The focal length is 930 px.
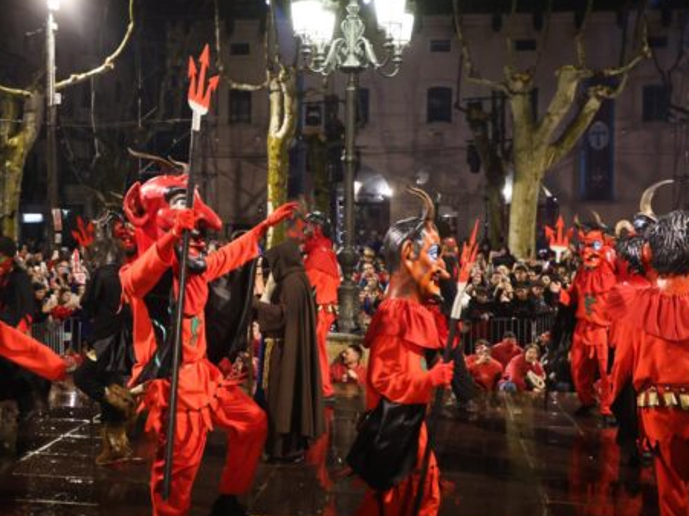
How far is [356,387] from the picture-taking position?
41.1ft

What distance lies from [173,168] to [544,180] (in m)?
31.0

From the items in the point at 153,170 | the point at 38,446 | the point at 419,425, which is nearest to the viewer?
the point at 419,425

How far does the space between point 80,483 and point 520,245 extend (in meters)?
17.6

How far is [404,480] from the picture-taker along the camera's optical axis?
532cm

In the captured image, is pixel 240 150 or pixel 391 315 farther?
pixel 240 150

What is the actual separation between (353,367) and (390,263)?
7.10 m

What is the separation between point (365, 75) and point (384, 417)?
33.5 m

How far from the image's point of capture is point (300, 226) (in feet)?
32.3

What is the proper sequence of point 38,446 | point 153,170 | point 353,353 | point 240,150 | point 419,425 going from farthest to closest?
point 240,150 > point 153,170 > point 353,353 > point 38,446 > point 419,425

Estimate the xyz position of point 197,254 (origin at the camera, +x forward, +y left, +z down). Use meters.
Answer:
(6.01, 0.96, -0.03)

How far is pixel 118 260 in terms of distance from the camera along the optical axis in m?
9.00

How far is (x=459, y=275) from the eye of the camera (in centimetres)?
553

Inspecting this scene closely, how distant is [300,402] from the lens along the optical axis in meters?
7.35

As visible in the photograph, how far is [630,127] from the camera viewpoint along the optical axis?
36002 mm

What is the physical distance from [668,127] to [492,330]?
23.9m

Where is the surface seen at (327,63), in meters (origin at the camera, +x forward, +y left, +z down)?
(12.17, 0.22, -2.57)

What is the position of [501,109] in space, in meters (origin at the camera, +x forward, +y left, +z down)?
(34.39, -5.80, -5.51)

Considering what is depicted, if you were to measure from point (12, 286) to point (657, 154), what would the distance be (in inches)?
1207

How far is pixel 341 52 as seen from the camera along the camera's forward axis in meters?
11.8

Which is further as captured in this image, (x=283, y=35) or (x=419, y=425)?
(x=283, y=35)

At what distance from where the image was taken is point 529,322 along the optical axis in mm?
14913

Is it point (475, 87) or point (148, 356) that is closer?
point (148, 356)
